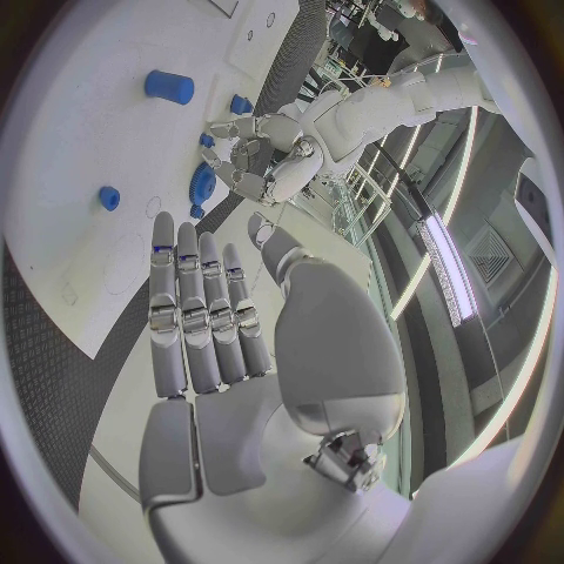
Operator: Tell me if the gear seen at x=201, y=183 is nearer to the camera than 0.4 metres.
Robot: yep
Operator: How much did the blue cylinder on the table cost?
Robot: I can't tell from the photo.
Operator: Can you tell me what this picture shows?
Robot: A fisheye view shows a grey robotic hand in the foreground and another robotic hand reaching towards blue parts on a white table, with bright strip lights to the right.
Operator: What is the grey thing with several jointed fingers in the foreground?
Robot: It's a robotic hand.
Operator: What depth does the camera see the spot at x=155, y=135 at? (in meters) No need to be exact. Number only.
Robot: 0.10
